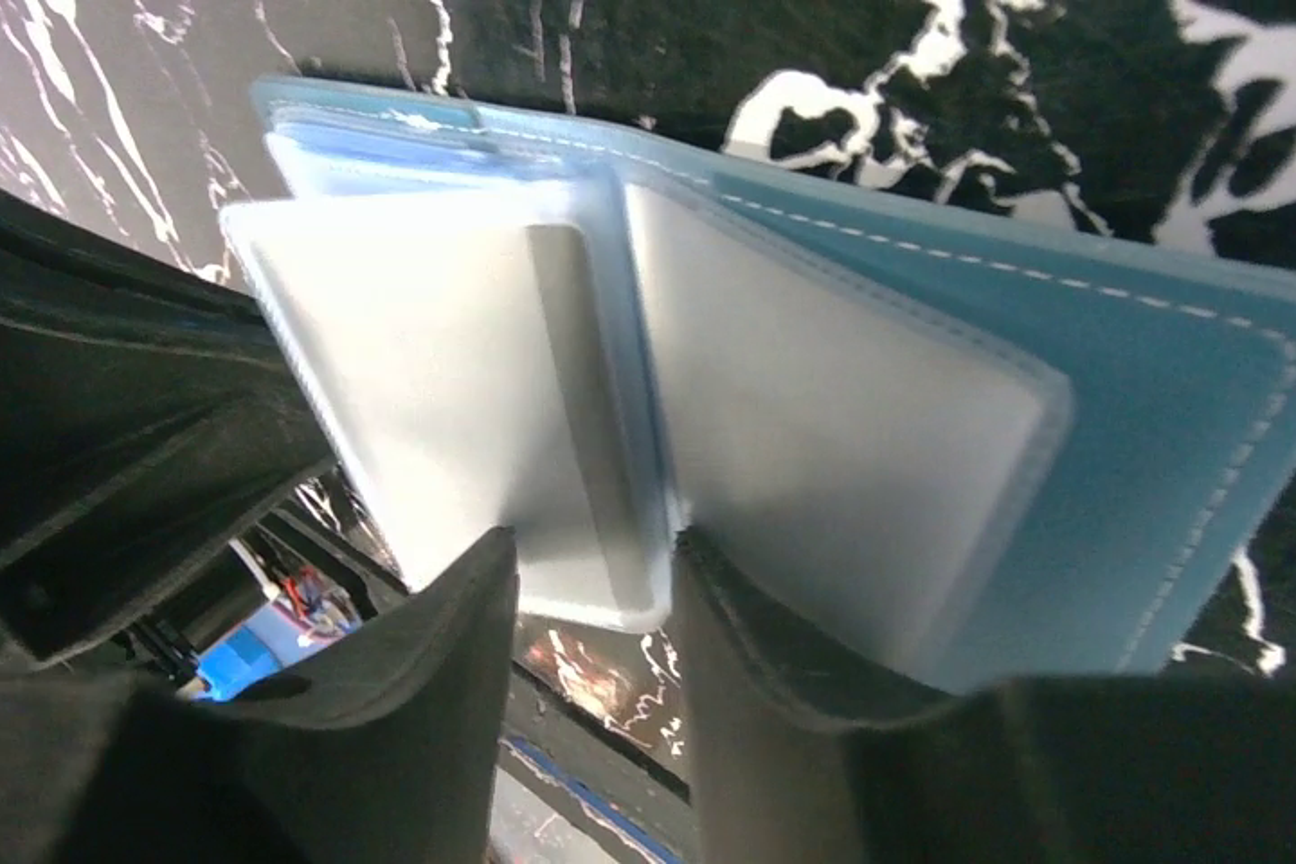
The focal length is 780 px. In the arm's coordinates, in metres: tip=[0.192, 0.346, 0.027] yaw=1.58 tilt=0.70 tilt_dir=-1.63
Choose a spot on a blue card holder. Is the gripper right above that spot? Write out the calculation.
Blue card holder: at (1154, 378)
Where the gripper would land: (592, 539)
Offset right in the image ≈ 0.064 m
Offset up in the image ≈ 0.071 m
Image right, in the arm's axes = (cos(yaw), sin(yaw)) = (cos(1.58), sin(1.58)) = (-0.009, 1.000)
Image up, in the arm's axes = (-sin(yaw), cos(yaw)) = (-1.000, -0.009)
Move = offset right × image right + offset up × image up = 0.064 × (-0.009, 1.000) + 0.071 × (-1.000, -0.009) = (-0.072, 0.063) m
Target = tip + move = (0.192, 0.346) + (-0.072, 0.063) = (0.120, 0.409) m
Distance to move = √((-0.072)² + 0.063²) = 0.096 m
Lined up (within 0.02 m)? 0.096 ≥ 0.02, so no
